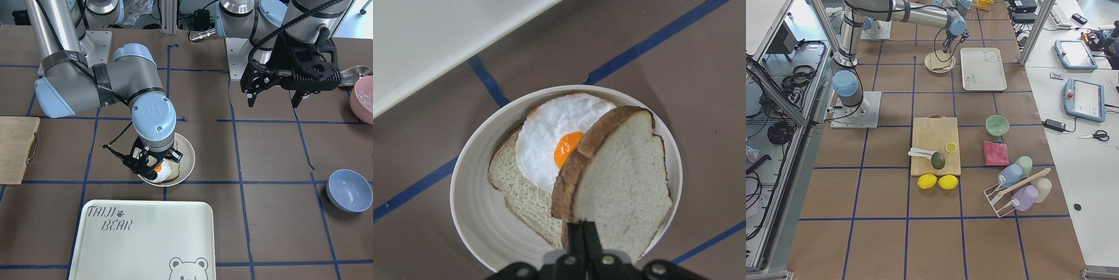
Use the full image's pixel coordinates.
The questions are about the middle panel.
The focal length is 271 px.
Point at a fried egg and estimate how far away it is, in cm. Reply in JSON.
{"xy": [559, 140], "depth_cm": 20.8}
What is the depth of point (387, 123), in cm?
21.4
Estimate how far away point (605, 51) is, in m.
0.215
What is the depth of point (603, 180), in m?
0.155
